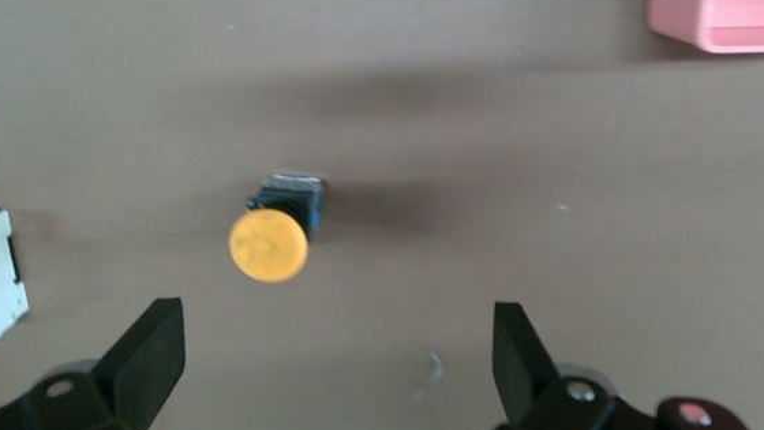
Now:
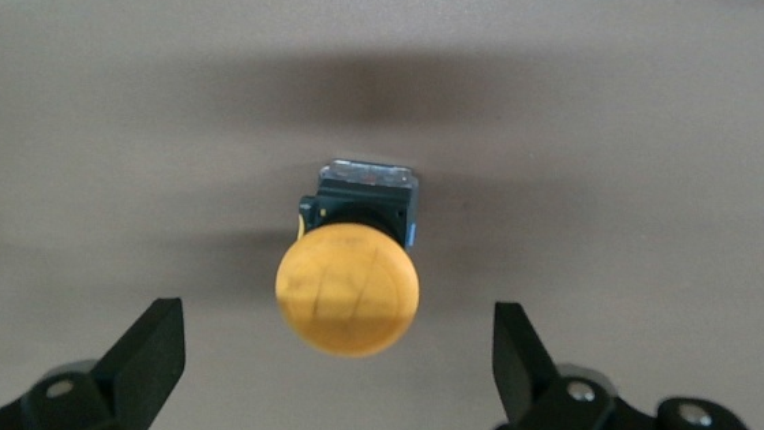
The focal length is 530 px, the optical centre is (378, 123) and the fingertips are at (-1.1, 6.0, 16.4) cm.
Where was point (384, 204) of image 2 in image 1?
[296, 200]
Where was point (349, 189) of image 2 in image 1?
[278, 192]
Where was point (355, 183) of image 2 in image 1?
[282, 189]
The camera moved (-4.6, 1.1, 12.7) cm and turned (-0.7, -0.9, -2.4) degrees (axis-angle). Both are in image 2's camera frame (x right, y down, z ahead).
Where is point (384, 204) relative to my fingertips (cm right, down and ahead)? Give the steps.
Match in image 1: (296, 200)
Lens distortion: small
Without the rotation = (296, 200) rotated by (0.7, 0.9, 2.4) degrees = (302, 190)
Shift in x = 302 - 384 = -82 px
Pixels from centre = 302 - 378 = -76 px
Depth = (focal length * move right - pixels from centre * move ahead) / shift = (530 * (-4.6) - (-76) * 12.7) / (-82) = (-2438 - (-965.2)) / (-82) = -1472.8 / (-82) = 18.0 cm
Right of the camera = (x - centre x) * depth / focal length = (384 - 378) * 18.0 / 530 = 0.2 cm
Down from the camera = (y - centre y) * depth / focal length = (204 - 123) * 18.0 / 530 = 2.8 cm
From the fingertips = (right, down, depth) - fingertips = (0.2, 2.8, 18.0) - (-1.1, 6.0, 16.4) = (1.3, -3.2, 1.6) cm
Between the fingers? no
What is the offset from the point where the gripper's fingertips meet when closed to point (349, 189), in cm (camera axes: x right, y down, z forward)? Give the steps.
Match in image 1: (278, 192)
Lens distortion: small
Without the rotation = (278, 192) rotated by (0.7, 0.9, 2.4) degrees = (284, 181)
Shift in x = 284 - 349 = -65 px
Pixels from centre = 284 - 378 = -94 px
Depth = (focal length * move right - pixels from centre * move ahead) / shift = (530 * (-4.6) - (-94) * 12.7) / (-65) = (-2438 - (-1193.8)) / (-65) = -1244.2 / (-65) = 19.1 cm
Right of the camera = (x - centre x) * depth / focal length = (349 - 378) * 19.1 / 530 = -1.0 cm
Down from the camera = (y - centre y) * depth / focal length = (189 - 123) * 19.1 / 530 = 2.4 cm
From the fingertips = (right, down, depth) - fingertips = (-1.0, 2.4, 19.1) - (-1.1, 6.0, 16.4) = (0.1, -3.6, 2.7) cm
Between the fingers? no
